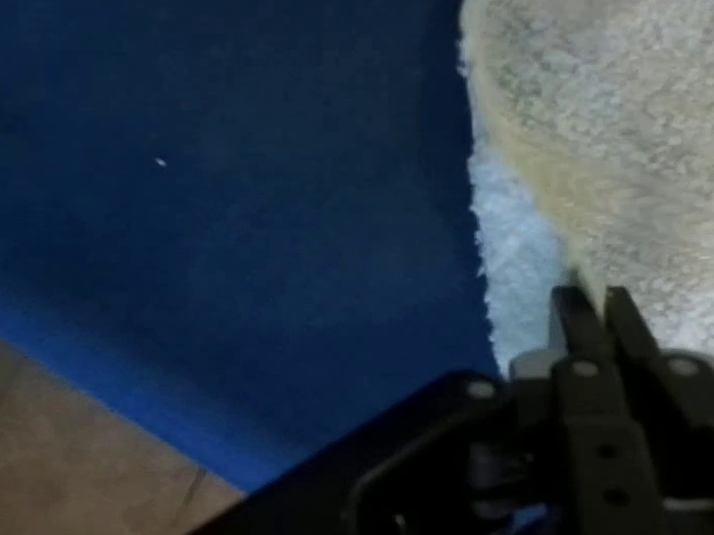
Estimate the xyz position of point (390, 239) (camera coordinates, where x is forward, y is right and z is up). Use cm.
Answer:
(18.7, 0.9, 0.7)

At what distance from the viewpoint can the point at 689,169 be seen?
0.587 ft

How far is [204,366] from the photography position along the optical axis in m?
0.192

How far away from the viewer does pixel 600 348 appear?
0.135 meters

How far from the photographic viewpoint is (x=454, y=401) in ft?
0.380

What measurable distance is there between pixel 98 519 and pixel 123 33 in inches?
42.69

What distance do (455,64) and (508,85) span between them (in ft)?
0.046

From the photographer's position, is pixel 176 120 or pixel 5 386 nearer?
pixel 176 120

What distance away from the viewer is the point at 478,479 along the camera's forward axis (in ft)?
0.399

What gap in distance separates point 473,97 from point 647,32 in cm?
4.7

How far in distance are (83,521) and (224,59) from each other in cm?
110.0

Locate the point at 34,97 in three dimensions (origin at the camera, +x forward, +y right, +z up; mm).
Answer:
(190, -76, 41)

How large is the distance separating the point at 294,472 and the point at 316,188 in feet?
0.313

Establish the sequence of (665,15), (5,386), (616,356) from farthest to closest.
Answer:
(5,386), (665,15), (616,356)

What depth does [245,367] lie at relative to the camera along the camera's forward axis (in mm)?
192

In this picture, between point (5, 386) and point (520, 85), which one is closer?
point (520, 85)

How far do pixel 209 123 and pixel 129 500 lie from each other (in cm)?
105.3

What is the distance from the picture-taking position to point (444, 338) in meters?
0.188

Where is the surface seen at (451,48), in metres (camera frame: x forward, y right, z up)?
(0.182, 0.023, 0.054)

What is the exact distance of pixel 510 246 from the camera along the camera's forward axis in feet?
0.585

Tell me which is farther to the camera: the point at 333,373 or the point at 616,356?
the point at 333,373

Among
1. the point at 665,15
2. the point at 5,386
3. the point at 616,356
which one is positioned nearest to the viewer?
the point at 616,356

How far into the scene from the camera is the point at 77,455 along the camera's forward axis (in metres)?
1.134
